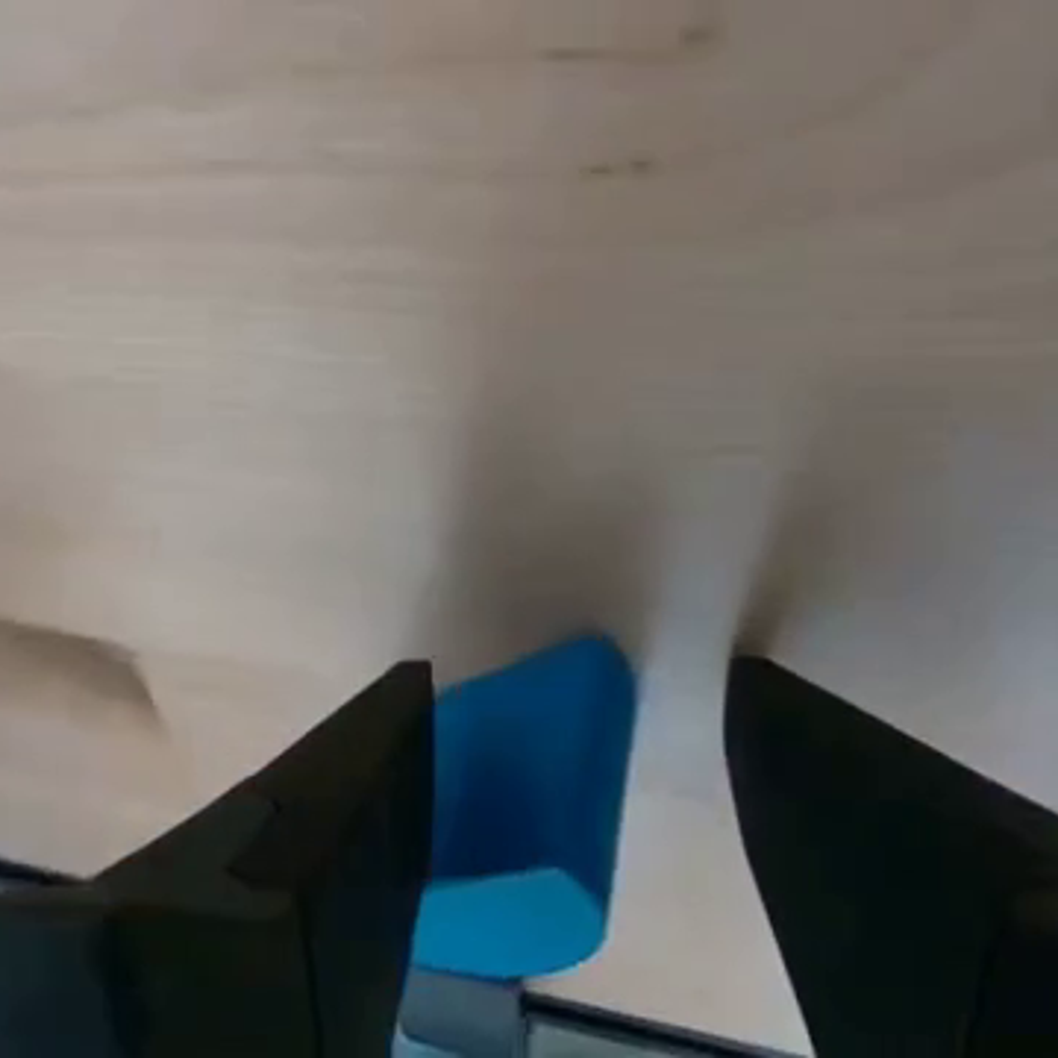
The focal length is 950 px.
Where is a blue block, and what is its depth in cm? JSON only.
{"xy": [524, 780], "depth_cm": 10.4}
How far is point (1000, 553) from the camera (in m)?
0.087
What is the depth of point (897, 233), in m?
0.069
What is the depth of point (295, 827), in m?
0.065
